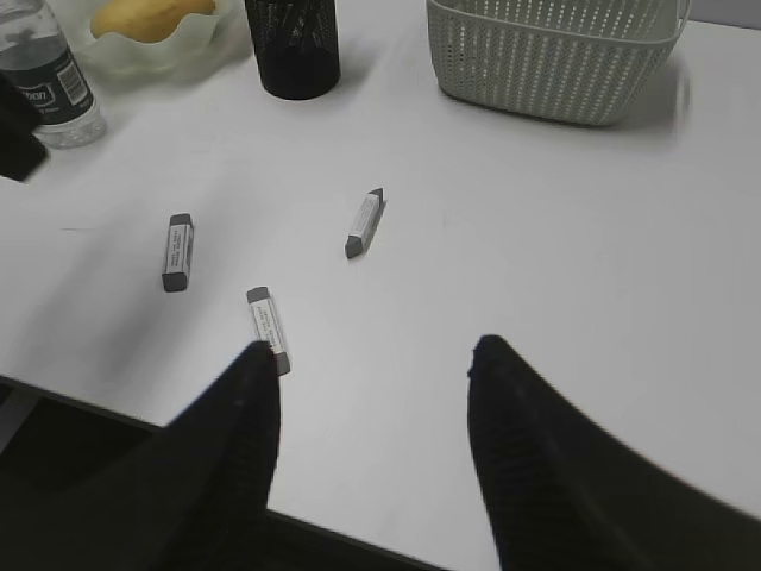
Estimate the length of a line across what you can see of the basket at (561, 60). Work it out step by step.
Actual size ≈ 17.7 cm
Edge pixels: (433, 62), (662, 62)
Size in pixels = 662 − 433 = 229 px
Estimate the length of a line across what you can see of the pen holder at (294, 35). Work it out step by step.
Actual size ≈ 7.0 cm
Edge pixels: (255, 51), (336, 45)
Size in pixels = √((336 − 255)² + (51 − 45)²) = 81 px
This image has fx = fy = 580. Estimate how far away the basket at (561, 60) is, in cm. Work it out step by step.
Distance = focal length × actual size ÷ size in pixels = 580 × 17.7 ÷ 229 = 44.8 cm
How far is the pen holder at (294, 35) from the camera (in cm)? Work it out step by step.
Distance = focal length × actual size ÷ size in pixels = 580 × 7.0 ÷ 81 = 50.1 cm
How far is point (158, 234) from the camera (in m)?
0.428
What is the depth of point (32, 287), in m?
0.401
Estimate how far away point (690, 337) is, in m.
0.369
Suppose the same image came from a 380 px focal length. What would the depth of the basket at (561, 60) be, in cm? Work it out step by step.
Distance = focal length × actual size ÷ size in pixels = 380 × 17.7 ÷ 229 = 29.4 cm
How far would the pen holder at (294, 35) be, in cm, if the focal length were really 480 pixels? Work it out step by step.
Distance = focal length × actual size ÷ size in pixels = 480 × 7.0 ÷ 81 = 41.5 cm
